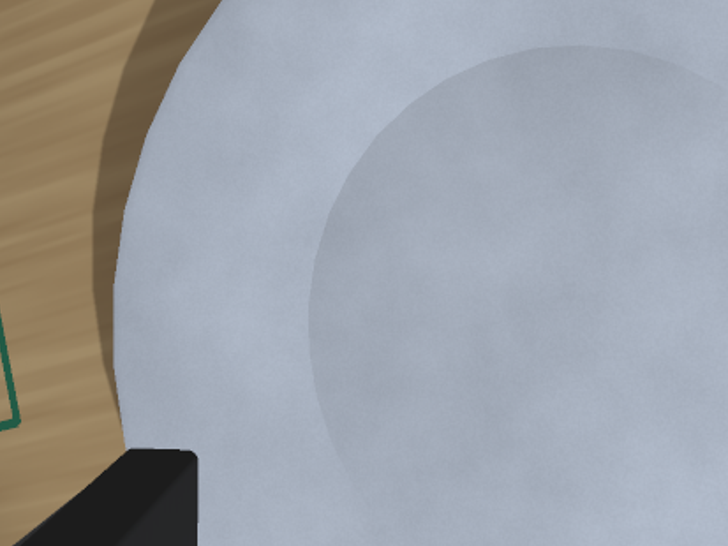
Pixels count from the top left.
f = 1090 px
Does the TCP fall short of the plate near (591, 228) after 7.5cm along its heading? yes
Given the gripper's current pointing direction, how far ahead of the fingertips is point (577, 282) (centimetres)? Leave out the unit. 14.2
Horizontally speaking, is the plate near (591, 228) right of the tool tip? yes
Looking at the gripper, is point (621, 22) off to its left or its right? right
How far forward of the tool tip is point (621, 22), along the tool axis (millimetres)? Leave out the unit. 141
